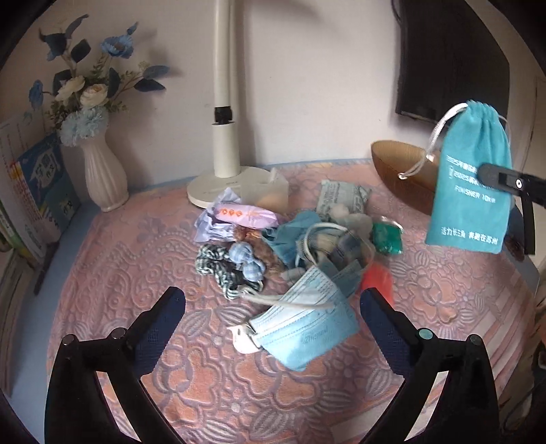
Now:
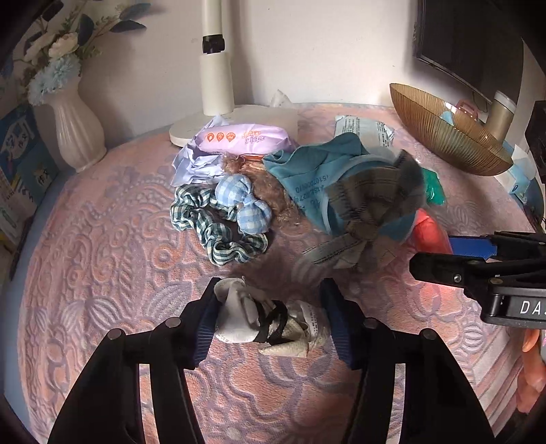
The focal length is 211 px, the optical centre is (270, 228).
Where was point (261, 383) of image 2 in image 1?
[255, 373]
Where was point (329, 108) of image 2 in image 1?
[320, 168]
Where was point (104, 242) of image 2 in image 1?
[141, 278]
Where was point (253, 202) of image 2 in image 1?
[253, 261]
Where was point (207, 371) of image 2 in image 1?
[221, 365]
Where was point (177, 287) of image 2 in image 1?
[201, 312]
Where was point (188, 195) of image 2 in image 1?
[209, 251]
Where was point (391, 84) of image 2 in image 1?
[373, 144]
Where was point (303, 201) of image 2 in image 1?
[287, 260]
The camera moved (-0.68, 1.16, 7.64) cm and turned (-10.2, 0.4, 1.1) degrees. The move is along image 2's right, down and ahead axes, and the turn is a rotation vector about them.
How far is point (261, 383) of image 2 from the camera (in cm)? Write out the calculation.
In image 1: (255, 373)
Lens distortion: too large to triangulate
Depth by eye ≈ 9.1 cm
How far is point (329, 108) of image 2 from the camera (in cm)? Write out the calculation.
In image 1: (320, 168)
Lens distortion: too large to triangulate
Depth by eye ≈ 32.4 cm
